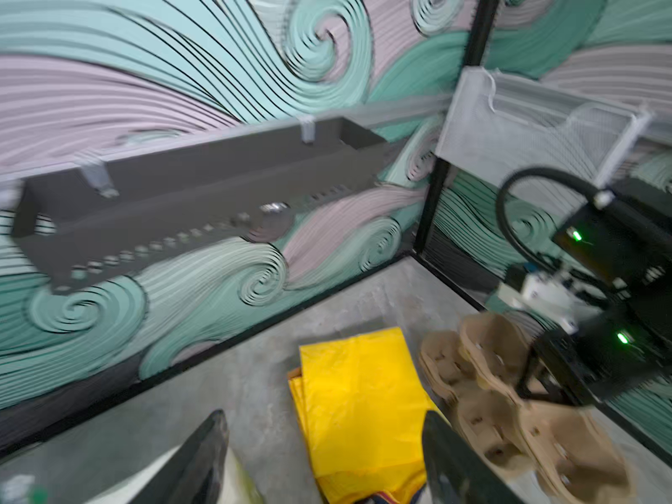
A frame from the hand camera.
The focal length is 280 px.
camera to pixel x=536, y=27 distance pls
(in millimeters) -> ~496 mm
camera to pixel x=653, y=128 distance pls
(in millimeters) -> ~418 mm
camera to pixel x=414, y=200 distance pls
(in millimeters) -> ~745 mm
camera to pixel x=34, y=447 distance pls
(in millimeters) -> ~434 mm
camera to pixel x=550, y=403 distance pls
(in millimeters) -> ~313 mm
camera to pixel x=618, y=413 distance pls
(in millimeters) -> ~548 mm
